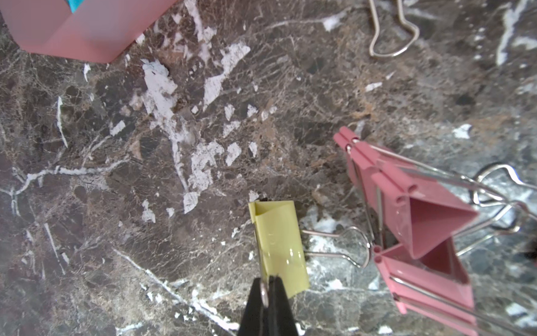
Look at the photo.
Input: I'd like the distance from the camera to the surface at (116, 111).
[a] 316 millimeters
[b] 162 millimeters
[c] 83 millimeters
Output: b
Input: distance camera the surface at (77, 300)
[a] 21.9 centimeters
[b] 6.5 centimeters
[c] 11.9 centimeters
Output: a
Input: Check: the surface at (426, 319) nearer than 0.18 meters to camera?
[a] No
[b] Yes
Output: b
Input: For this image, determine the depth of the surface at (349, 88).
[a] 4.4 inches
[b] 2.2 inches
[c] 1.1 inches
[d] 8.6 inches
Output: a
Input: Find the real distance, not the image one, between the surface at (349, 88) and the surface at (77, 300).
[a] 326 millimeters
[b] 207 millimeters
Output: a
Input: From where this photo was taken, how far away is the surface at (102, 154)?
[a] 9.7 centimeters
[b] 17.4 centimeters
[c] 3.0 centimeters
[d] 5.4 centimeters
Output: b
